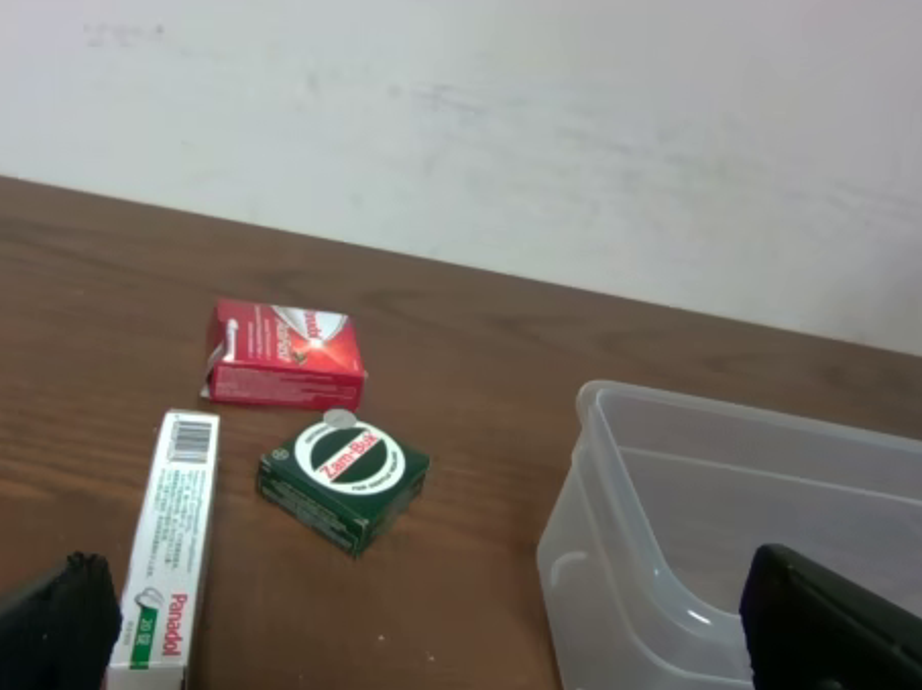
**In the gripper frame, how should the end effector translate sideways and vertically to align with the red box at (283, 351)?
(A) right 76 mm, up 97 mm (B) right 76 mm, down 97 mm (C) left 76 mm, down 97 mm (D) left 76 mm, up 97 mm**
C

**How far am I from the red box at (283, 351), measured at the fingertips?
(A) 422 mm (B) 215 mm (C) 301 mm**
C

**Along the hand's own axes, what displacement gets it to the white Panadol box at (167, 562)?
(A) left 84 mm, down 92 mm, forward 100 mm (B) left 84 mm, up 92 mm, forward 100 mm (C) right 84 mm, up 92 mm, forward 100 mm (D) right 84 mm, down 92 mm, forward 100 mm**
A

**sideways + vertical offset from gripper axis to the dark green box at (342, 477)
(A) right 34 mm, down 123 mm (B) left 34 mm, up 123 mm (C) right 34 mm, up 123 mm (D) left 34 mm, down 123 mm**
D

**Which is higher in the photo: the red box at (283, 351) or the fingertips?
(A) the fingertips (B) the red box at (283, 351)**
B

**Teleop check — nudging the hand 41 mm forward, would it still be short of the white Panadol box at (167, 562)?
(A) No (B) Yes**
B

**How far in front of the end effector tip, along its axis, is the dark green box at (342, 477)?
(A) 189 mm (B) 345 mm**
A

